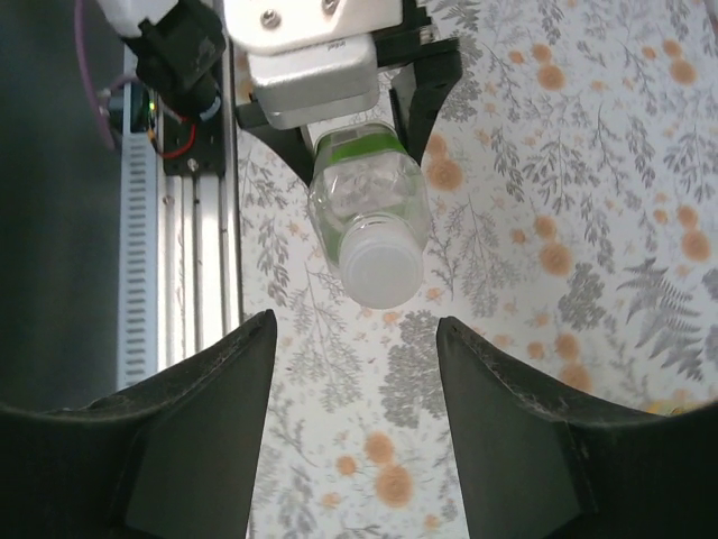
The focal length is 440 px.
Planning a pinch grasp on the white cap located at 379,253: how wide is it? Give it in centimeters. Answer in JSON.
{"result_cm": 3}

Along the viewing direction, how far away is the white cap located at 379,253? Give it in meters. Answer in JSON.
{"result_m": 0.17}

